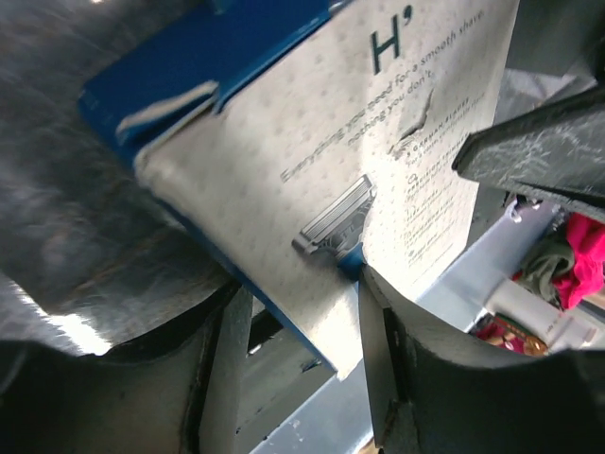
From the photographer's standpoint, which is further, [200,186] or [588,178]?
[588,178]

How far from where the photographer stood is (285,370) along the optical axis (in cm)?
22.8

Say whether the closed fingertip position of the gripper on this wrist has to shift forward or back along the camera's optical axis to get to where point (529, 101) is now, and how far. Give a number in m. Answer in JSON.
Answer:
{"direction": "forward", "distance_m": 0.128}

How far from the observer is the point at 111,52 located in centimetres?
7.6

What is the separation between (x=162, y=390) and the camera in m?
0.057

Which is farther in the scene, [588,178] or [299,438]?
[299,438]

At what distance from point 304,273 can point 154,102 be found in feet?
0.217

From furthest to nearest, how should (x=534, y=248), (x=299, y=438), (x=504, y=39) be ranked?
(x=534, y=248), (x=299, y=438), (x=504, y=39)

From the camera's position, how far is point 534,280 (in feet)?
2.498

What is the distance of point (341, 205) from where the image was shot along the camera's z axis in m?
0.106

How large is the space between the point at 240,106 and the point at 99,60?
0.119ft

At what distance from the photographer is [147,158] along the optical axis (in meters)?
0.060

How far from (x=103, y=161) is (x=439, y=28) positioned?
0.087m

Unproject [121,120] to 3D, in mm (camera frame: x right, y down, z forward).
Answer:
(-32, -19, 64)

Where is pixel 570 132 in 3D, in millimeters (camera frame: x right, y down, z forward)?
(63, -23, 88)

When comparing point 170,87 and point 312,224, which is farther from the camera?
point 312,224

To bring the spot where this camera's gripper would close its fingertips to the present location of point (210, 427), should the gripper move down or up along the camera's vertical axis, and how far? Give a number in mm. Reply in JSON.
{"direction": "down", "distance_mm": 27}

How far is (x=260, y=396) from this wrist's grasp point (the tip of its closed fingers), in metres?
0.114

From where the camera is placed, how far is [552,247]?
72.0 centimetres

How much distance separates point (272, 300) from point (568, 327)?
27.99 inches

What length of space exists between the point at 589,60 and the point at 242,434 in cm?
26.6

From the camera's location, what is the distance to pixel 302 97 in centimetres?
7.2

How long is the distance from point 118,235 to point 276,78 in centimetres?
6.5

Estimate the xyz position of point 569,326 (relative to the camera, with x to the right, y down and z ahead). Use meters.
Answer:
(0.451, 0.170, 0.631)

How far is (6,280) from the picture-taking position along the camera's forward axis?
87mm

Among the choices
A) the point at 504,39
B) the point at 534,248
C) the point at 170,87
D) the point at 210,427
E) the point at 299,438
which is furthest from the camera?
the point at 534,248

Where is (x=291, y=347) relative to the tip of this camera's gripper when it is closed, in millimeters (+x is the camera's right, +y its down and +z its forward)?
(-8, 52, 69)
